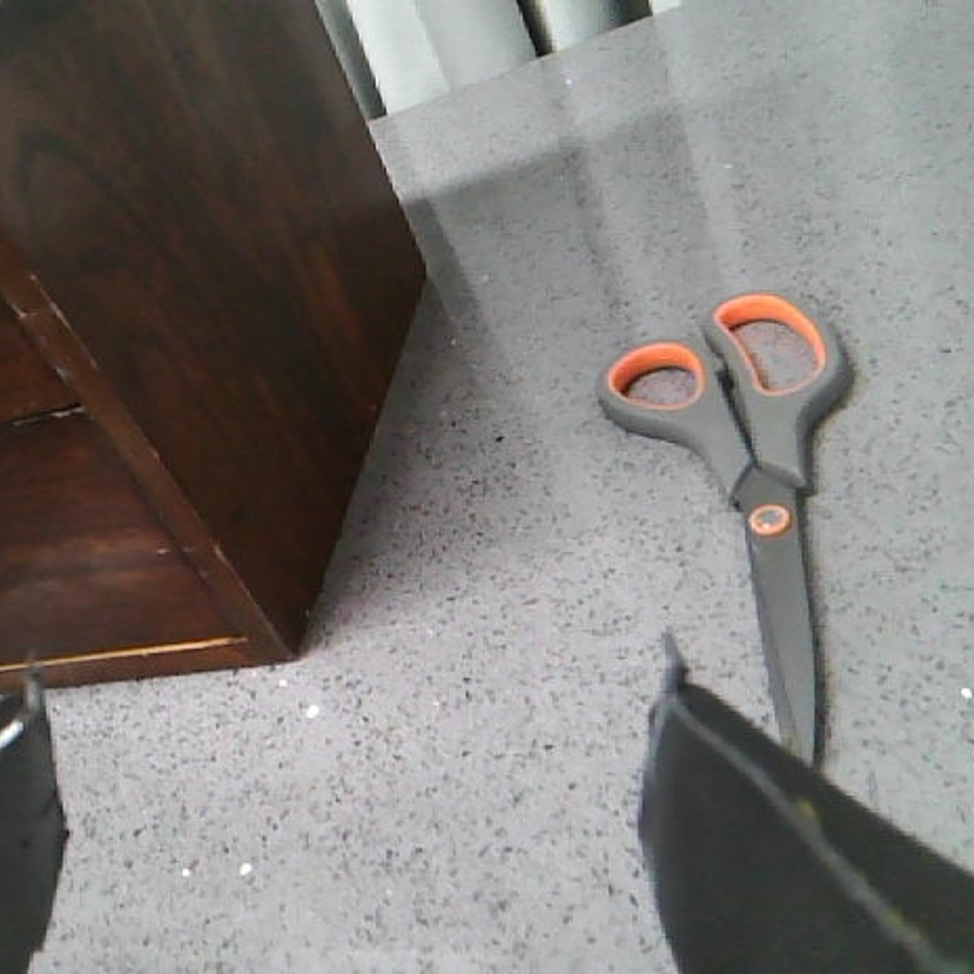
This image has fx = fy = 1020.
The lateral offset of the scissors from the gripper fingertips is 130 mm to the right.
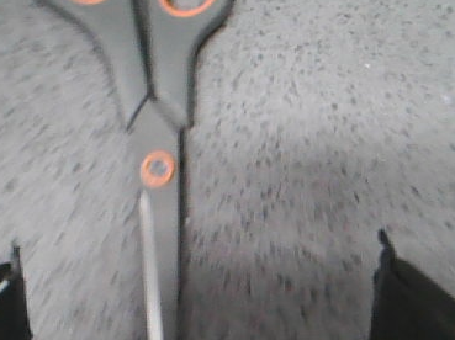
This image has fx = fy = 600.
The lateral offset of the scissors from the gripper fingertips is 17 mm to the left.
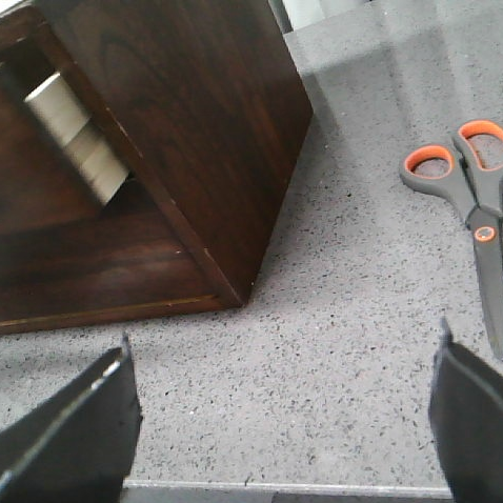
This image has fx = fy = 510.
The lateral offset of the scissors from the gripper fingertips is 124 mm to the right.
